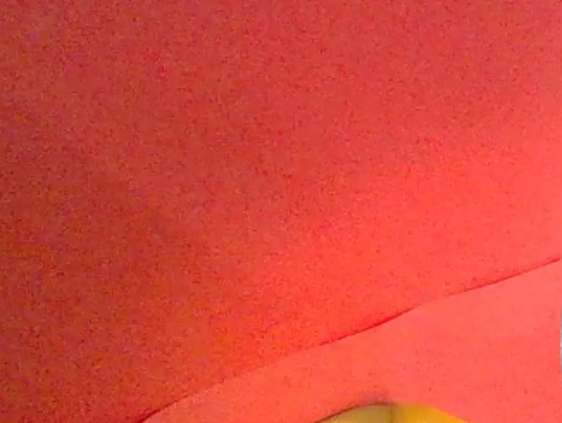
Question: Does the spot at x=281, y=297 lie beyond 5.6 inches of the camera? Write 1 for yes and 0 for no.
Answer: 0

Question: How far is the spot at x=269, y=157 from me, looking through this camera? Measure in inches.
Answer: 2.7

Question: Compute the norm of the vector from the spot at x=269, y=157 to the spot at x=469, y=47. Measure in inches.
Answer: 1.3

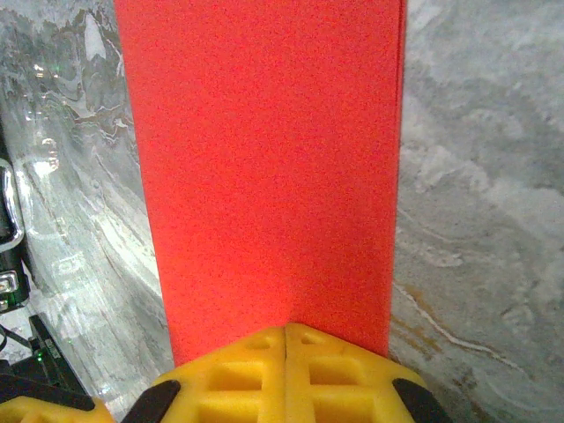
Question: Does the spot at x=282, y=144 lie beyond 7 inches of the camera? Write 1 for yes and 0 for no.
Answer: 0

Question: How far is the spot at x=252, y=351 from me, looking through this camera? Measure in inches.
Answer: 3.0

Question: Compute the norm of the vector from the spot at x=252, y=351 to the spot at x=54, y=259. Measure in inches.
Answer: 11.8

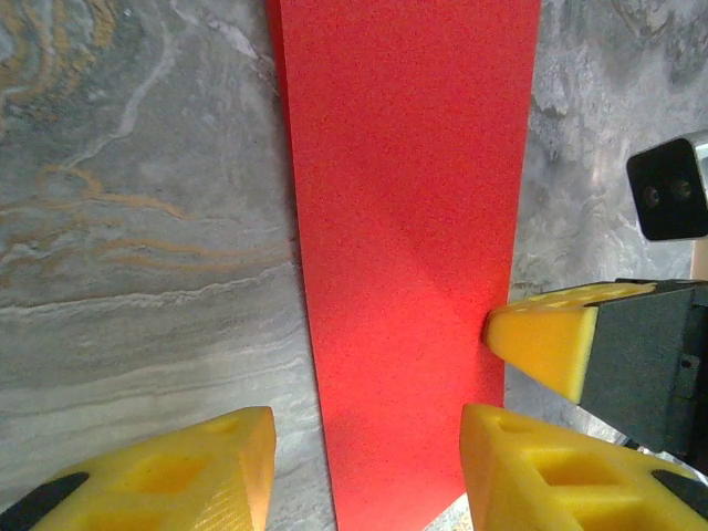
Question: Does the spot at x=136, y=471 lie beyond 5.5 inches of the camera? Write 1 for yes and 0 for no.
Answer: 0

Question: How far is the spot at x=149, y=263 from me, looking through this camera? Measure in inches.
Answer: 3.4

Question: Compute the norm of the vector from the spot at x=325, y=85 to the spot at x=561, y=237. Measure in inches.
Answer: 6.0

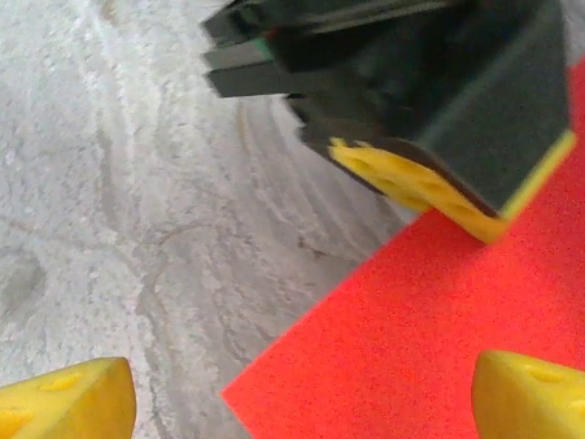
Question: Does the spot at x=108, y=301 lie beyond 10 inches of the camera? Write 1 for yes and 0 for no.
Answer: 0

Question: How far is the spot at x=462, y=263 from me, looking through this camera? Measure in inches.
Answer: 6.2

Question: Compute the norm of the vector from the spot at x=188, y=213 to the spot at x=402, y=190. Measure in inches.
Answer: 3.4

